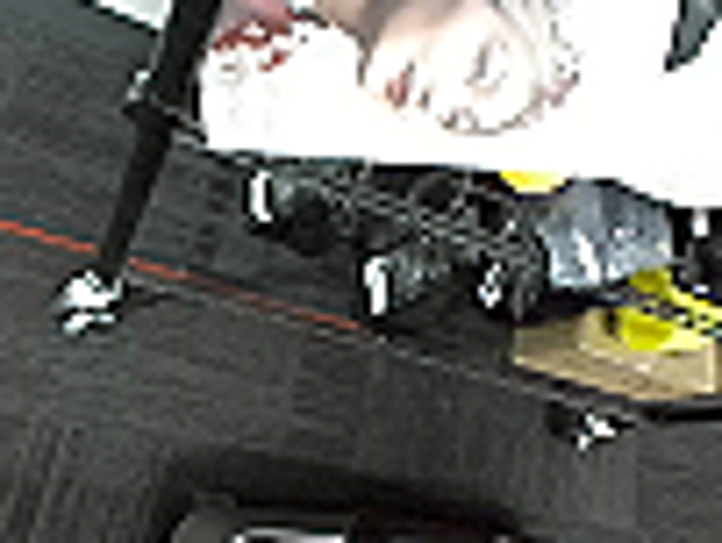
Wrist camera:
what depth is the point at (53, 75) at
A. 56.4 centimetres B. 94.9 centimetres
B.

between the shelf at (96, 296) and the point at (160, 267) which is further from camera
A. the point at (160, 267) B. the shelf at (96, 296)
A.

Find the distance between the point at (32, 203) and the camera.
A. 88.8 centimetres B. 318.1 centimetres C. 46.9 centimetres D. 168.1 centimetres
A.

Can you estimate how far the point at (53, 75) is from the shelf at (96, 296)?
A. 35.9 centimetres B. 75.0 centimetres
A.

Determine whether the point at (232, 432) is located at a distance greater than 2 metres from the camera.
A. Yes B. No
B.

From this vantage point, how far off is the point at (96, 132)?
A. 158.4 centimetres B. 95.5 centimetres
B.

